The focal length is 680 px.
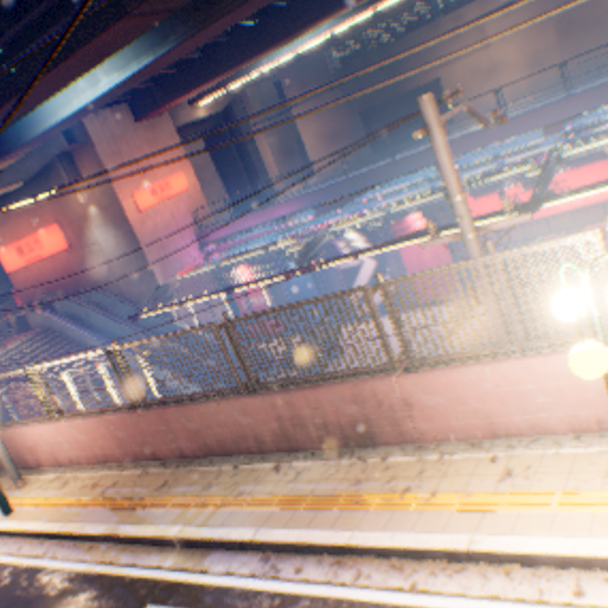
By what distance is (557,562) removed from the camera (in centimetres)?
620

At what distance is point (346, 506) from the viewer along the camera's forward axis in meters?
8.10

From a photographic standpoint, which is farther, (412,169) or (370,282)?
(370,282)

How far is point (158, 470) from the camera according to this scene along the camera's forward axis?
1132 cm

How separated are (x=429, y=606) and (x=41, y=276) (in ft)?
128

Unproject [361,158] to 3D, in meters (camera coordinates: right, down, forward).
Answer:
(4.14, -11.04, 55.88)

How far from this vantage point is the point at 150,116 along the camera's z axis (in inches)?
1451

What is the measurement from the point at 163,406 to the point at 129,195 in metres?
26.8

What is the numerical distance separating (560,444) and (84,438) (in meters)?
8.51

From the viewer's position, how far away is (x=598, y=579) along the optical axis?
235 inches

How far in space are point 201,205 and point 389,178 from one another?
12599 millimetres

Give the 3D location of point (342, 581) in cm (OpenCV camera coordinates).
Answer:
(38, 299, 711)

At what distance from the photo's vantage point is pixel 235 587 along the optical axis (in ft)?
25.2

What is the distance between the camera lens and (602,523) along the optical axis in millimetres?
6340

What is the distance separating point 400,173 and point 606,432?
2595cm

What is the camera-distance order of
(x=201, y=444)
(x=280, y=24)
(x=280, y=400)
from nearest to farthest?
(x=280, y=400) < (x=201, y=444) < (x=280, y=24)

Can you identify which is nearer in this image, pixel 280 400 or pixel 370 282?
pixel 280 400

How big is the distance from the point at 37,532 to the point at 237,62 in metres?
27.1

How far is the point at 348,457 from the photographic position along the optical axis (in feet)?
30.4

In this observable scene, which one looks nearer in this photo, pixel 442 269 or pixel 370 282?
pixel 442 269

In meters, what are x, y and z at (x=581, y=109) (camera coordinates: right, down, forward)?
(10.36, -7.19, 28.32)

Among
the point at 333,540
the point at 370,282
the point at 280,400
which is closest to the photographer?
the point at 333,540

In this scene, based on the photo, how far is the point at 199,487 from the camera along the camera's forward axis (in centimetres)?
1009
